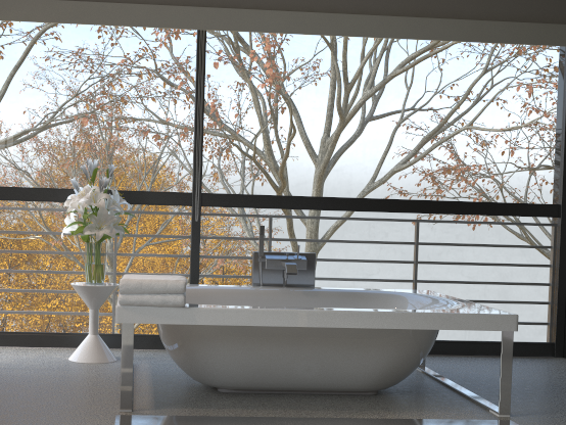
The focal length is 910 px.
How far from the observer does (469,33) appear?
6424 mm

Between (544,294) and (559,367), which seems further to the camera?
(544,294)

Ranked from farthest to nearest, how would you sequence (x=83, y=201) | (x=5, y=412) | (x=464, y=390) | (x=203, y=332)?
1. (x=83, y=201)
2. (x=464, y=390)
3. (x=203, y=332)
4. (x=5, y=412)

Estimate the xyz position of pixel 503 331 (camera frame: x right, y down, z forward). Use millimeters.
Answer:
(1068, 582, 4507)

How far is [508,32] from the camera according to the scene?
21.2 feet

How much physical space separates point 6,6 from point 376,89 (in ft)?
45.3

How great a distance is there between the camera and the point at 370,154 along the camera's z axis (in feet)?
26.6

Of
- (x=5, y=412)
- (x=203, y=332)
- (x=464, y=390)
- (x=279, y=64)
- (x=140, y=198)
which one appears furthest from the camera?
(x=279, y=64)

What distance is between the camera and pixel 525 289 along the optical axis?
850cm

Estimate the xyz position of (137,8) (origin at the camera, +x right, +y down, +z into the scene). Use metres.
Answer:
(-0.98, -1.37, 6.06)

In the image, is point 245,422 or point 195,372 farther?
point 195,372

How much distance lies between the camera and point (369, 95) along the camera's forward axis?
1928 cm

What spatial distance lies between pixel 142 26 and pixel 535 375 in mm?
3397

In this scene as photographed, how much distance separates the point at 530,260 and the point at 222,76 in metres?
3.27

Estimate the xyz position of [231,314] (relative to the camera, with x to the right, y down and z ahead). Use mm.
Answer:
(-246, 484, 4290)

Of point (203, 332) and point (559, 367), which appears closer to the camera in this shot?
point (203, 332)

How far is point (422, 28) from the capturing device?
637 cm

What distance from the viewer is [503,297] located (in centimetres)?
833

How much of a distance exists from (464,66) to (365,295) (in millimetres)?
3726

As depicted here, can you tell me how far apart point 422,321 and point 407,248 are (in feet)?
12.2

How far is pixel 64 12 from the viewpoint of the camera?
235 inches

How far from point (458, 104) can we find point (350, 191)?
12084 millimetres

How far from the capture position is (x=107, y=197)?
547cm
